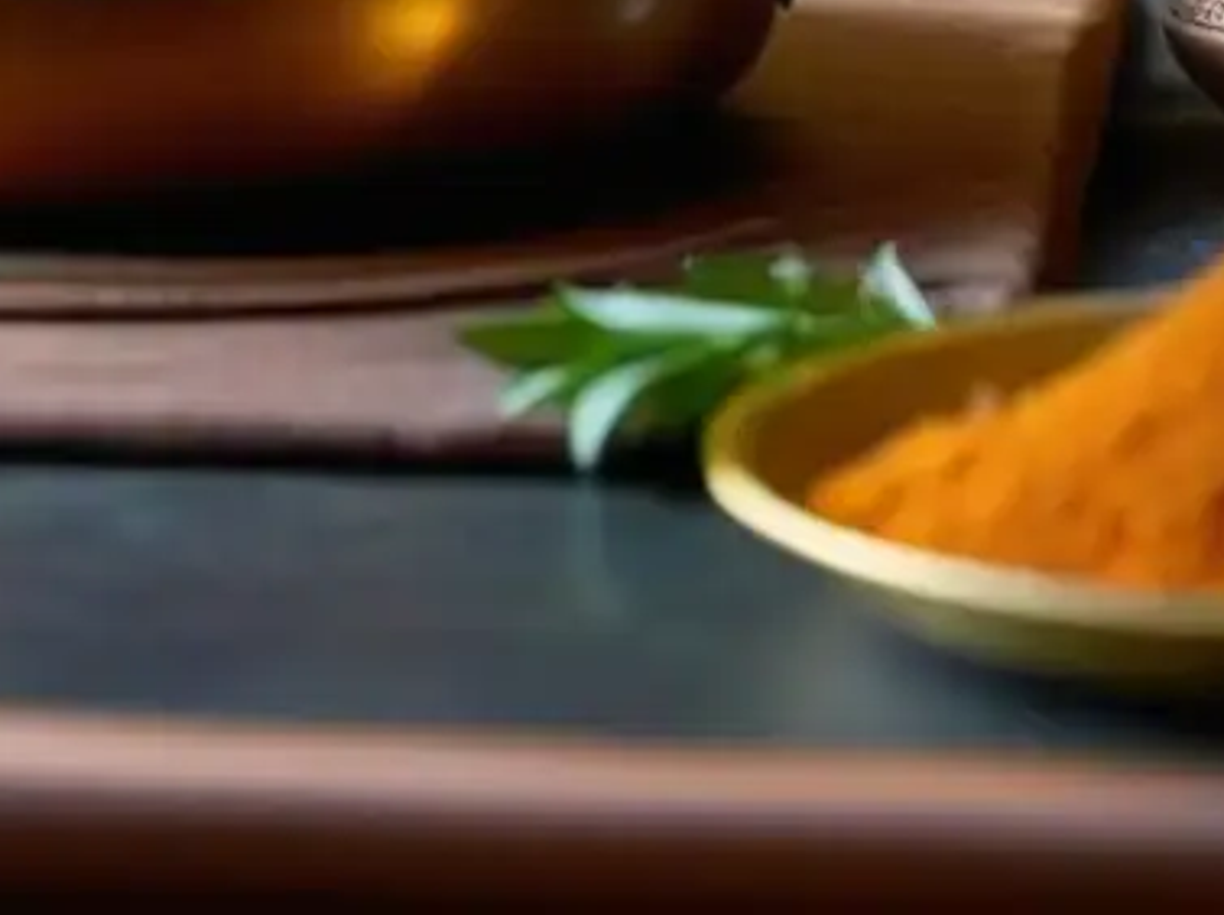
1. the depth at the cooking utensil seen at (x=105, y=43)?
It's 133.7 centimetres away.
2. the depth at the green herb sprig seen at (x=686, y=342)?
It's 128.0 centimetres away.
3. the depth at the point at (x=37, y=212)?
It's 139.7 centimetres away.
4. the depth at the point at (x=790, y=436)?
It's 122.7 centimetres away.
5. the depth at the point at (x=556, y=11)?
It's 136.5 centimetres away.
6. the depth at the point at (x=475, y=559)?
It's 124.6 centimetres away.
